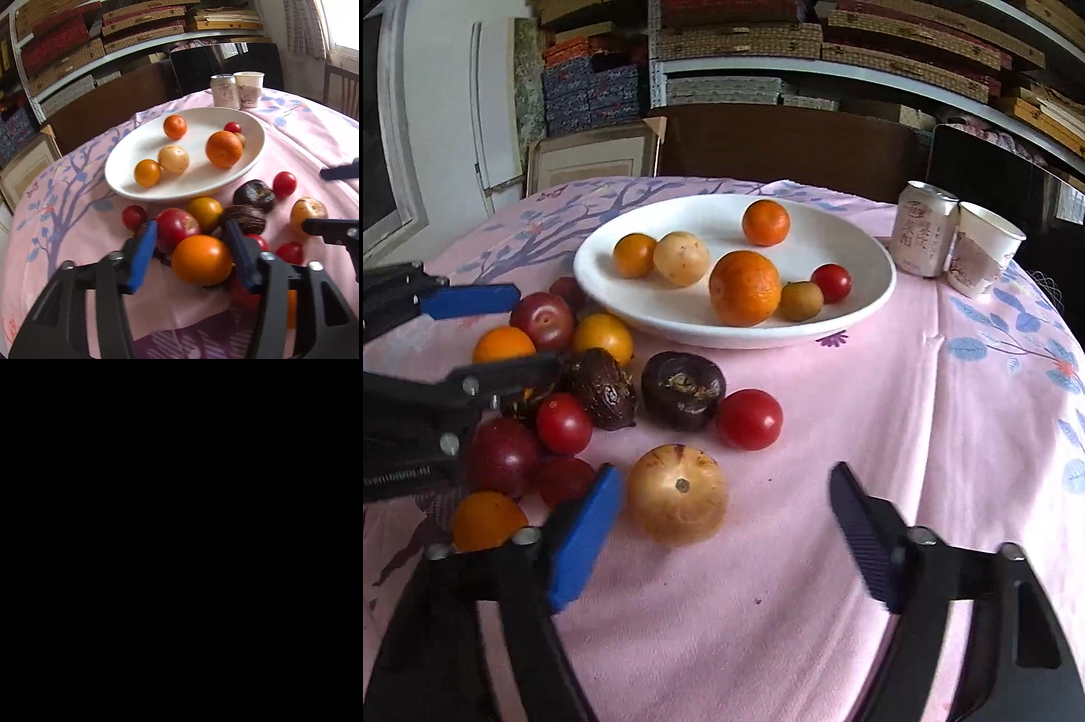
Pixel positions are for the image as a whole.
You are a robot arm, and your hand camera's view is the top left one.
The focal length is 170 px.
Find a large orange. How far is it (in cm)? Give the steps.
Location: (223, 149)
Opposite edges: (211, 134), (235, 163)
Apparent size = √((235 - 211)² + (163 - 134)²) = 38 px
True size ≈ 4.7 cm
Depth = focal length × true size / apparent size = 170 × 4.7 / 38 = 21.0 cm
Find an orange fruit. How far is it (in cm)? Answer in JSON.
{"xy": [201, 259], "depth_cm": 9.8}
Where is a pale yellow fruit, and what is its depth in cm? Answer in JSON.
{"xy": [307, 211], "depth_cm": 12.7}
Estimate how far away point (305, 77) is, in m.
1.00
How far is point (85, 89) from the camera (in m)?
0.81
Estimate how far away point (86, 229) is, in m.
0.20
